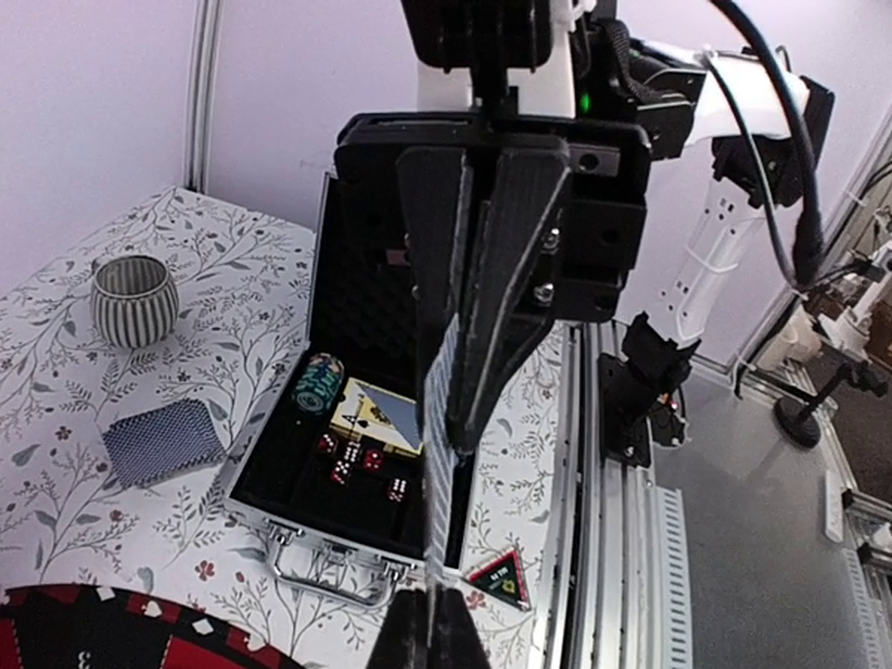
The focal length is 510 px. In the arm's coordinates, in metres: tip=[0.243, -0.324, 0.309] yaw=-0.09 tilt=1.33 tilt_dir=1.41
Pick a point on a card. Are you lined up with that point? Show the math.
Card: pixel (441, 432)
Spot straight below the gripper: below the picture
Gap right in the picture ≈ -0.001 m
Gap up in the picture ≈ 0.035 m
Picture right, in the arm's axes = (cos(yaw), sin(yaw)) = (cos(-0.09), sin(-0.09)) = (0.996, -0.090)
Picture up, in the arm's axes = (-sin(yaw), cos(yaw)) = (0.090, 0.996)
Move = gap right × picture right + gap up × picture up = -0.001 × (0.996, -0.090) + 0.035 × (0.090, 0.996) = (0.002, 0.035) m
Goal = tip + move = (0.243, -0.324) + (0.002, 0.035) = (0.245, -0.289) m
Distance to move = √(0.002² + 0.035²) = 0.035 m
Lined up (within 0.02 m)? 0.035 ≥ 0.02, so no
